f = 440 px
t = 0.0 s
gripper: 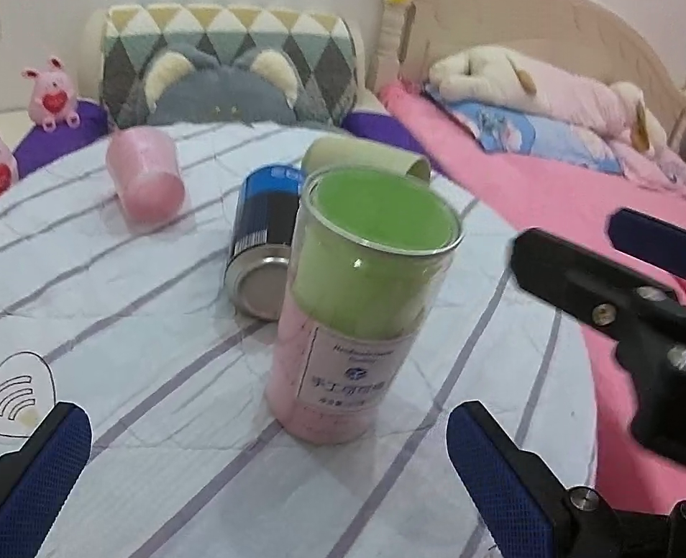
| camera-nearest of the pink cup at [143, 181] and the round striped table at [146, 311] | the round striped table |
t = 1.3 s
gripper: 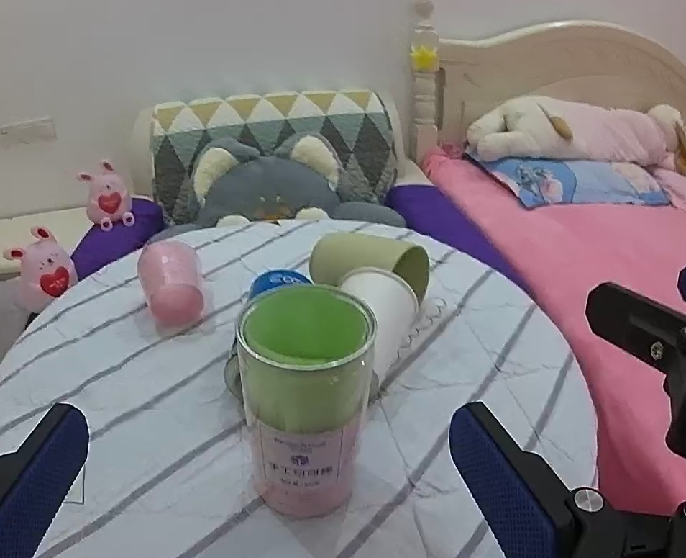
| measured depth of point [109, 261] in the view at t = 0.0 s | 297 mm |
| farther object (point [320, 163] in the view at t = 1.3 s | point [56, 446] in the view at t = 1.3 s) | point [320, 163] in the view at t = 1.3 s |
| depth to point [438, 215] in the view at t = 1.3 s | 983 mm |
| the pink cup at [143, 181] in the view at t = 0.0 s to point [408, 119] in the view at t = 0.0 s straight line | 963 mm |
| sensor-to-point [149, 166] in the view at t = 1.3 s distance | 1094 mm |
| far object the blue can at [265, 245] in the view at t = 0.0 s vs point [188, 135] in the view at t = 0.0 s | point [188, 135] in the view at t = 0.0 s |
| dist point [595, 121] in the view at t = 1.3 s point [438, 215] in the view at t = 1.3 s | 767 mm |
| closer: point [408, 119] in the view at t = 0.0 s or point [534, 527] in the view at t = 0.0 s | point [534, 527] in the view at t = 0.0 s |
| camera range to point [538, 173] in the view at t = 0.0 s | 1024 mm |
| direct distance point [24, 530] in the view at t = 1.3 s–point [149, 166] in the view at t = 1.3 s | 1185 mm |
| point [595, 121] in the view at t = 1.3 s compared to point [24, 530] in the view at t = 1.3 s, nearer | point [24, 530] in the view at t = 1.3 s |
